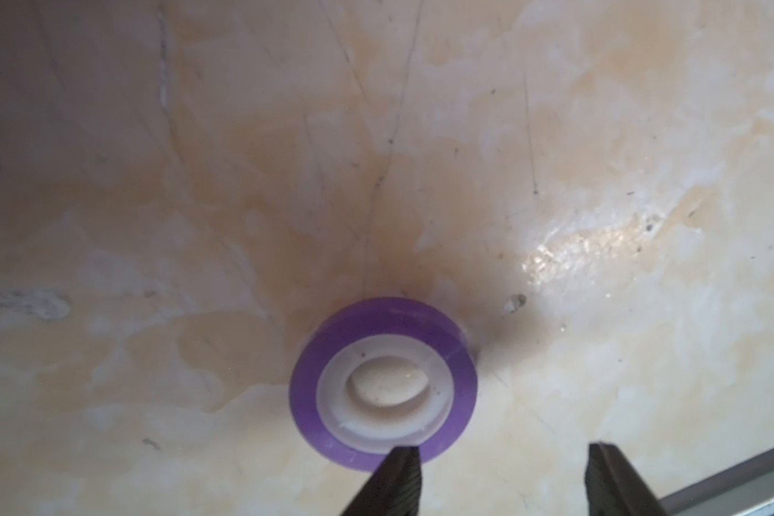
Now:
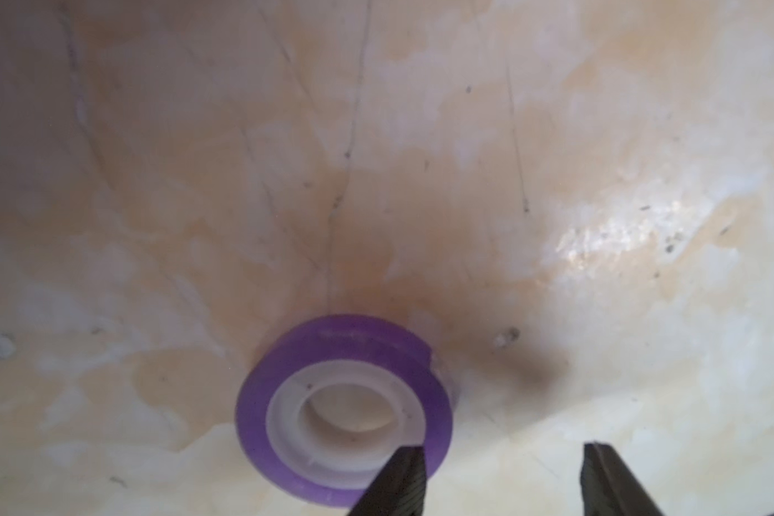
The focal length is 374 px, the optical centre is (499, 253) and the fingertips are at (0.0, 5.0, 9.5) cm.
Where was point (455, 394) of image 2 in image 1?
[476, 362]
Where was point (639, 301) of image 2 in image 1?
[625, 272]
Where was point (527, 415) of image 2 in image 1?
[530, 375]
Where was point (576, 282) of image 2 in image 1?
[574, 255]
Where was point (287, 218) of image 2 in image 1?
[335, 193]
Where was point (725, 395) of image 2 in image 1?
[693, 356]
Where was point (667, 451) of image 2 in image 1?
[647, 407]
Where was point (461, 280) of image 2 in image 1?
[480, 252]
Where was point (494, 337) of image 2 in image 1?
[505, 302]
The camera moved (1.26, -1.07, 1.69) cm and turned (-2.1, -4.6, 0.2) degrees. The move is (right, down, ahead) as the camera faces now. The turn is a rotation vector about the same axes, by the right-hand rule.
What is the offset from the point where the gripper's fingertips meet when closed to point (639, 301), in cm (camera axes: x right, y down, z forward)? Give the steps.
In image 1: (625, 272)
Lens distortion: small
Corrected for the turn = (625, 272) rotated by (2.1, 4.6, -0.2) degrees = (659, 258)
Parallax in y = 258 - 301 = -43 px
Pixels from centre = 258 - 253 = 5 px
Depth = (focal length × move down - pixels from centre × move ahead) / parallax = (374 × (-1.07) - 5 × 1.69) / (-43) = (-400.18 - 8.45) / (-43) = -408.63 / (-43) = 9.5 cm
Right of the camera = (x - centre x) × depth / focal length = (639 - 499) × 9.5 / 374 = 3.6 cm
Down from the camera = (y - centre y) × depth / focal length = (301 - 253) × 9.5 / 374 = 1.2 cm
Offset = (right, down, depth) - fingertips = (3.6, 1.2, 9.5) - (0.0, 5.0, 9.5) = (3.6, -3.8, 0.0) cm
Would the fingertips close on that exact spot? no
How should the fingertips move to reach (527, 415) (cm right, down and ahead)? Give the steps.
In image 1: (530, 375)
Lens distortion: small
Corrected for the turn = (530, 375) rotated by (2.1, 4.6, -0.2) degrees = (560, 361)
Parallax in y = 361 - 415 = -54 px
Pixels from centre = 361 - 253 = 108 px
Depth = (focal length × move down - pixels from centre × move ahead) / parallax = (374 × (-1.07) - 108 × 1.69) / (-54) = (-400.18 - 182.52) / (-54) = -582.7 / (-54) = 10.8 cm
Right of the camera ≈ 0.8 cm
Down from the camera ≈ 4.4 cm
Offset = (right, down, depth) - fingertips = (0.8, 4.4, 10.8) - (0.0, 5.0, 9.5) = (0.8, -0.6, 1.3) cm
Would the fingertips close on that exact spot? maybe
